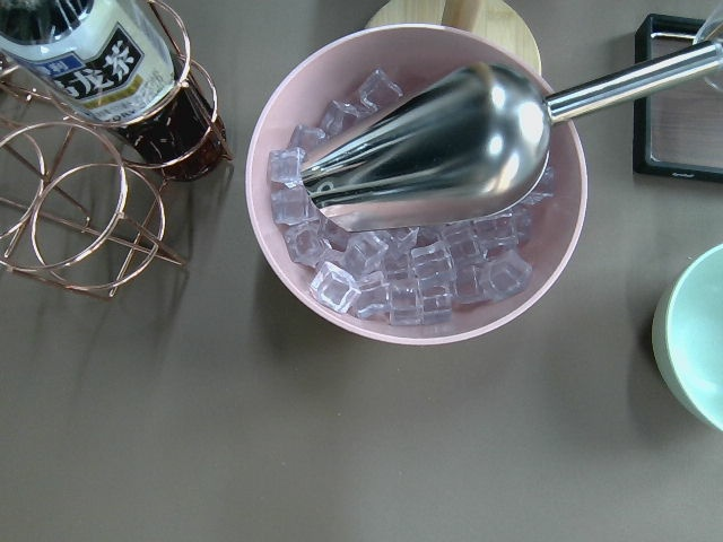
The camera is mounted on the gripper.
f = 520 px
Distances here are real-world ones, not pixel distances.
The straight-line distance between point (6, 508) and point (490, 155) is 40 cm.
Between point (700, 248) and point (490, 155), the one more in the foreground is point (490, 155).
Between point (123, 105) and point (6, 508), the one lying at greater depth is point (6, 508).
